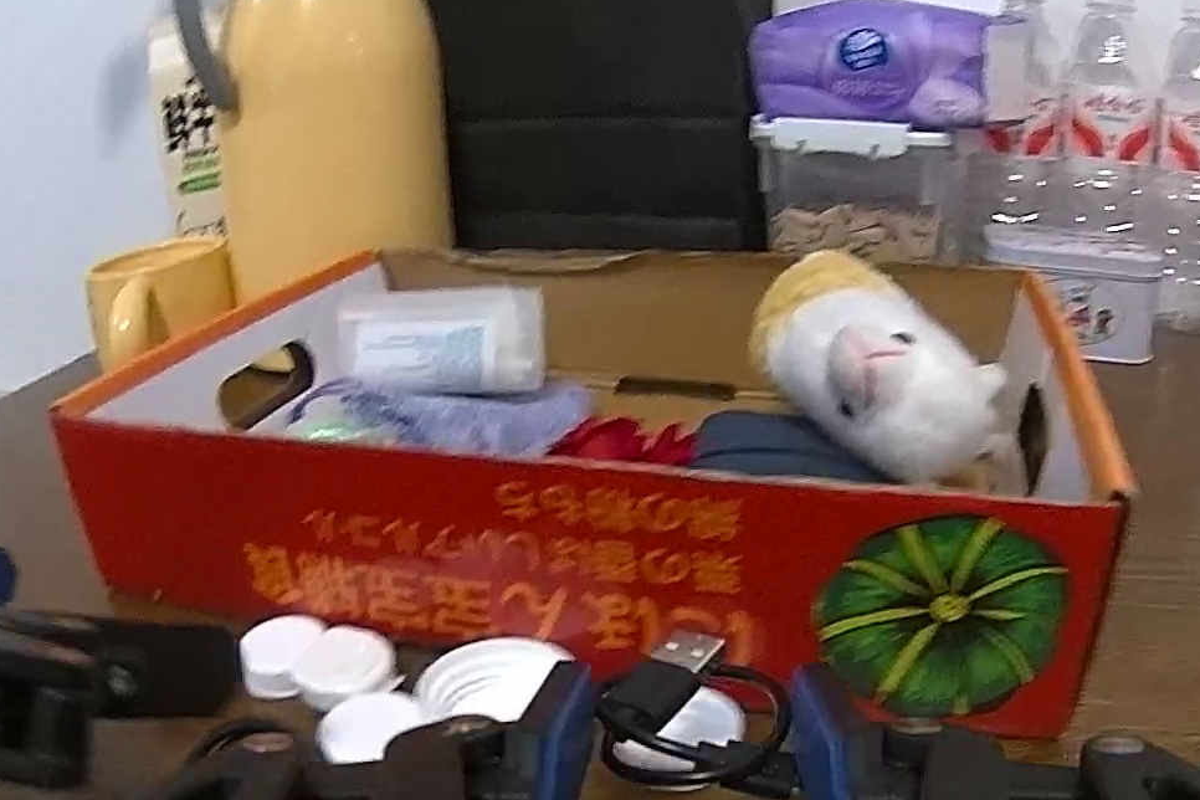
### If a scanner swept across the photo starting from its right edge, which would it reach first, the yellow mug or the white-and-yellow plush toy?
The white-and-yellow plush toy

### Suppose something hits the white-and-yellow plush toy on the side next to the yellow jug. Does the white-and-yellow plush toy move right or left in the image?
Right

### Would the yellow mug be on the right or left hand side of a person looking over the camera's shoulder?
Left

### Which direction, right or left, would you tug the orange cardboard box @ (x=949, y=603) to get it farther from the middle of the image?
Right

